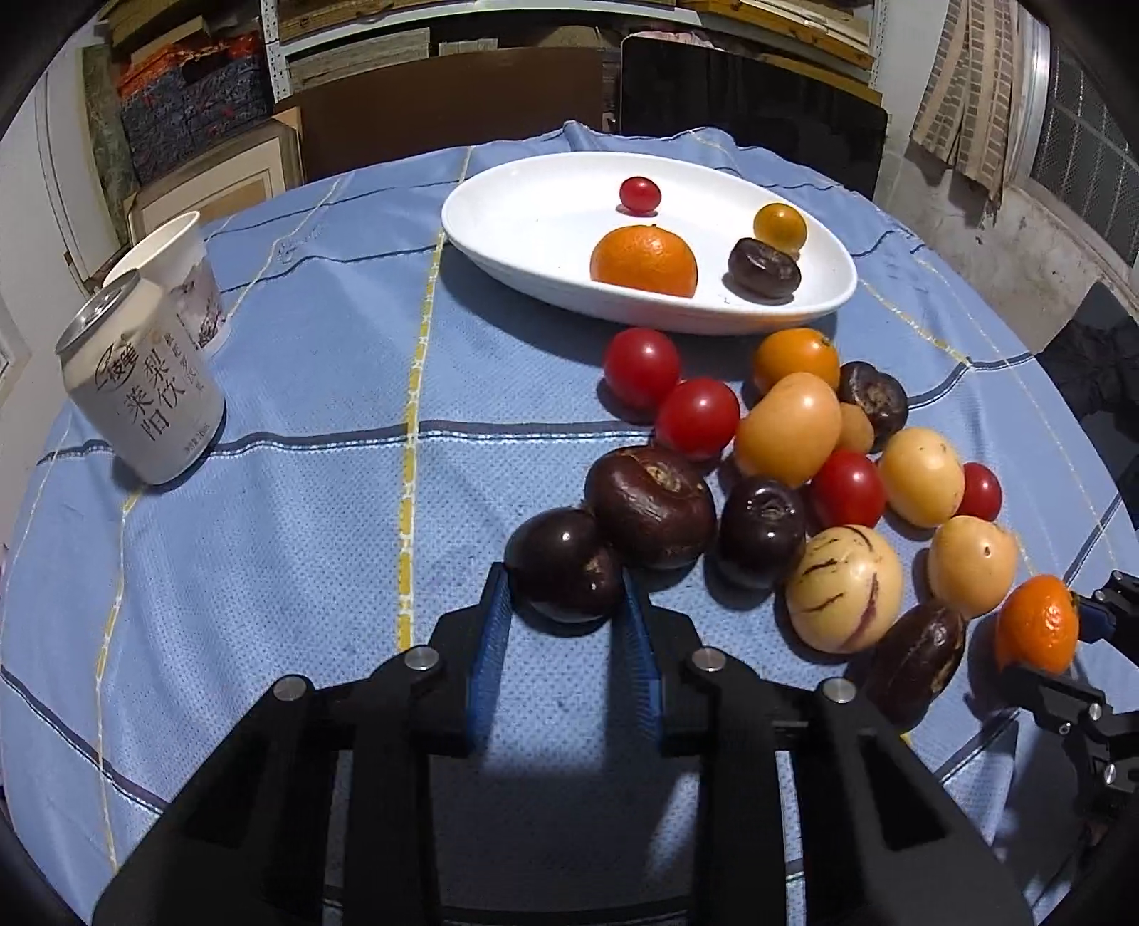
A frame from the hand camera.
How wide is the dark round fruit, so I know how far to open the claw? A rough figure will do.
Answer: Around 0.03 metres across.
